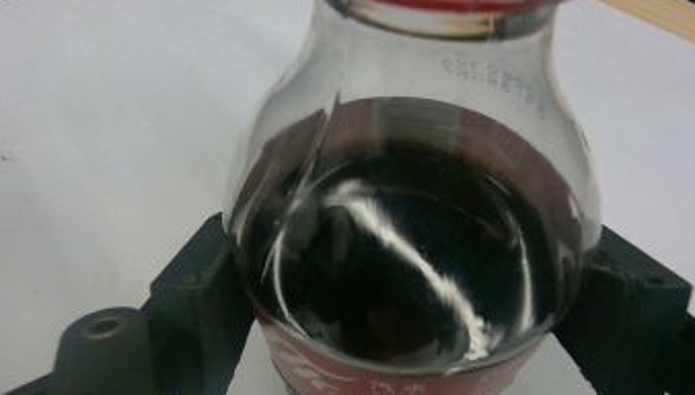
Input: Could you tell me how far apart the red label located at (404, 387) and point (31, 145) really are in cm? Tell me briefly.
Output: approx 28.1 centimetres
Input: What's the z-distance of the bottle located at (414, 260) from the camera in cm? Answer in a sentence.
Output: That's 6.3 centimetres.
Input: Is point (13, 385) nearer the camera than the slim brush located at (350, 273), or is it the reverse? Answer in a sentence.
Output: I can't spot any slim brush.
